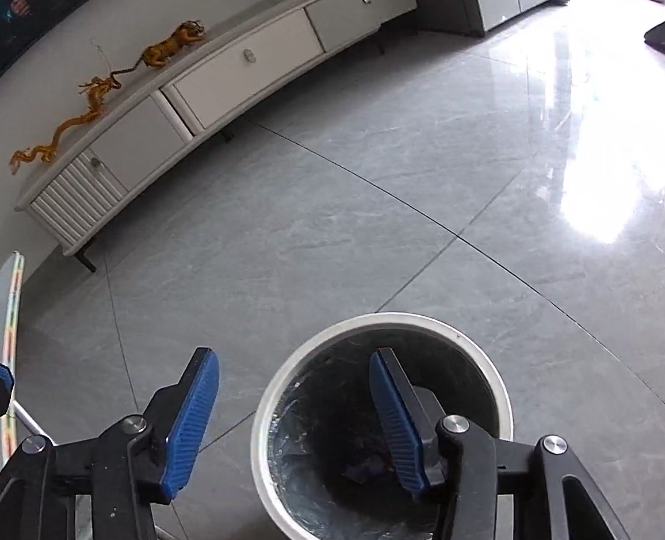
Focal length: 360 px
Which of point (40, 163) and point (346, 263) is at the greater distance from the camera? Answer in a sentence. Out of point (40, 163) and point (346, 263), the one further from the camera is point (40, 163).
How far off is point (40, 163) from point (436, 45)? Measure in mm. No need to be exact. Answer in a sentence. Measured point to point, point (436, 45) and point (40, 163) are 1672 millimeters apart.
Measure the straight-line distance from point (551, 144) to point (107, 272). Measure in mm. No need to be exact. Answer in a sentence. The vector from point (551, 144) to point (107, 272) has a length of 1434 millimeters.
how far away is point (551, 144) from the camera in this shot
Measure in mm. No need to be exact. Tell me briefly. The depth at point (551, 144) is 768 millimeters.
